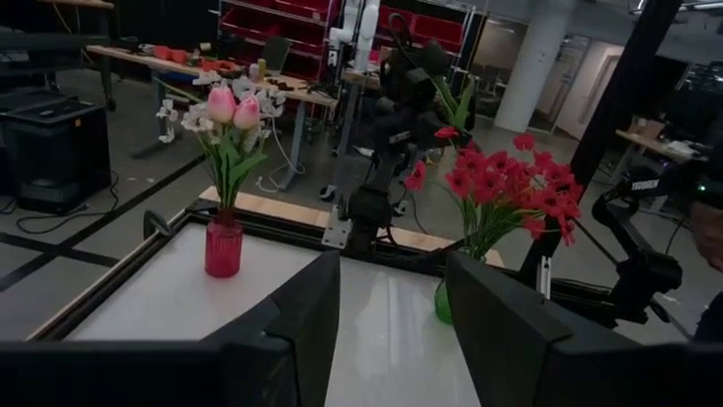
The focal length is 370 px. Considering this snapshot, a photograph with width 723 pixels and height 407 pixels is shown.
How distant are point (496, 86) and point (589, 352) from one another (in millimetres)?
5587

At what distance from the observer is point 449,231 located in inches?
114.61

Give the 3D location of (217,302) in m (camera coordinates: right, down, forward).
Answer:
(-0.235, 0.154, 0.585)

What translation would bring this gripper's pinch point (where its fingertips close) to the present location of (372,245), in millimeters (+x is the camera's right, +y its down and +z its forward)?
(8, 65, 684)

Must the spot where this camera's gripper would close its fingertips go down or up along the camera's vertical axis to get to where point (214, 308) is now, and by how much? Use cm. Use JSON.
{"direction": "down", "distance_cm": 14.0}

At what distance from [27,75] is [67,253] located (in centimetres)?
222.2

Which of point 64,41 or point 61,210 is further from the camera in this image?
point 64,41

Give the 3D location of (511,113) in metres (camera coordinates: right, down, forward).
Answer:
(2.089, -1.321, 5.168)

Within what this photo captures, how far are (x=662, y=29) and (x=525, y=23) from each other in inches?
194.94

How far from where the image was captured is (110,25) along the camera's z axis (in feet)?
11.23

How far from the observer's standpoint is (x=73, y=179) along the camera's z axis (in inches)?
82.53

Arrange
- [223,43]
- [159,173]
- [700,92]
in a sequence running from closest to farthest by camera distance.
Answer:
[159,173], [223,43], [700,92]

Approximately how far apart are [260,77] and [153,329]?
262.9cm

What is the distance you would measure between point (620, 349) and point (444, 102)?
0.58m

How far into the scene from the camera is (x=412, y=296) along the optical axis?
0.71m

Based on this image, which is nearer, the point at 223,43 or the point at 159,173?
the point at 159,173

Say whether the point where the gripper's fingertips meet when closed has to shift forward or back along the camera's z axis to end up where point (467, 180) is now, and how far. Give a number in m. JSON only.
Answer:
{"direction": "forward", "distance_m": 0.373}

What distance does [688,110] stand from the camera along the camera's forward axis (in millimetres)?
4550

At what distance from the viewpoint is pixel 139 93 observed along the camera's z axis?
4461mm

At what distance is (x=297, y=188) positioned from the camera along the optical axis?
3029 mm

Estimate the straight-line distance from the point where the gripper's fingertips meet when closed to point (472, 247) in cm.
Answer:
50.6

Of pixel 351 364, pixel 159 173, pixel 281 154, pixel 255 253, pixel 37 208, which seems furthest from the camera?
pixel 281 154

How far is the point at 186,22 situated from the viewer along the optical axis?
3578 mm

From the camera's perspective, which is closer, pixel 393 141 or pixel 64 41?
pixel 393 141

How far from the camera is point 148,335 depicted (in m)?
0.50

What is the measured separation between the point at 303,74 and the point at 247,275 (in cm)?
339.3

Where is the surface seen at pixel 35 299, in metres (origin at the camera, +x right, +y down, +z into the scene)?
(-1.367, 0.384, 1.507)
